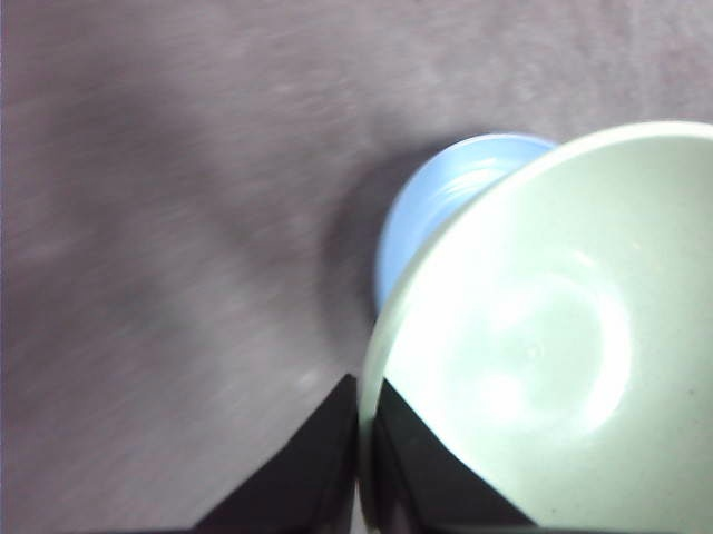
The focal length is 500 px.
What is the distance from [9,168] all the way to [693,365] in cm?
30.4

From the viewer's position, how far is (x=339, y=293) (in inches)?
11.56

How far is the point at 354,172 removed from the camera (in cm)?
31.4

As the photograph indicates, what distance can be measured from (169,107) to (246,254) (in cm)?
9.4

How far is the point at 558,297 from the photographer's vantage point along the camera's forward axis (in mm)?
153

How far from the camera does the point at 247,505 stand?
2.80 inches

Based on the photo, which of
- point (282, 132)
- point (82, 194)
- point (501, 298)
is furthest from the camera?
point (282, 132)

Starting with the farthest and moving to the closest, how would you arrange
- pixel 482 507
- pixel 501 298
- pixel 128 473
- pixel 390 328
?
pixel 128 473 > pixel 501 298 > pixel 390 328 > pixel 482 507

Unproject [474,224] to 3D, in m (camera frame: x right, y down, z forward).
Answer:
(0.028, -0.011, 0.132)

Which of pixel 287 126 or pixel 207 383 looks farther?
pixel 287 126

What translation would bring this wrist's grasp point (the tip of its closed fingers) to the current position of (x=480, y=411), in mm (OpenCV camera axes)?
(34, 14, 30)

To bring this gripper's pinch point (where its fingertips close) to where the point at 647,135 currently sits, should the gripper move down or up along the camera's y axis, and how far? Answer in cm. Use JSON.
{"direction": "up", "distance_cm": 5.7}

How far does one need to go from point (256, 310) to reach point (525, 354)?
162mm

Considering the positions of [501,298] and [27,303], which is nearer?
[501,298]

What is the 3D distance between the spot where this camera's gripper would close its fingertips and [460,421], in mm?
41

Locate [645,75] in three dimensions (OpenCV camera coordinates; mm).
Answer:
(231, -159, 418)

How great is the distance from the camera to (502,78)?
0.368m

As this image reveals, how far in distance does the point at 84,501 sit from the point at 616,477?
221 millimetres

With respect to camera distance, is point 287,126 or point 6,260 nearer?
point 6,260

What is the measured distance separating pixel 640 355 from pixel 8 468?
260mm

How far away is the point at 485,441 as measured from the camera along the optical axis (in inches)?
5.98

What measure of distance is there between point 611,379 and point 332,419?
0.104 m

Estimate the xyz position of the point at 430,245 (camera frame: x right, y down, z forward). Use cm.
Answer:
(1.3, -0.4, 10.0)

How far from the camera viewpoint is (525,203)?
0.131 metres

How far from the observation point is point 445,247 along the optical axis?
3.85 inches

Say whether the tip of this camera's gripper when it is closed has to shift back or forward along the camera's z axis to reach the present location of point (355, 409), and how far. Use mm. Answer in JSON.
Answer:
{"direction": "back", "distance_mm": 20}

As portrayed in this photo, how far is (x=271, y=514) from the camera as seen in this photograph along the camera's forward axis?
0.069m
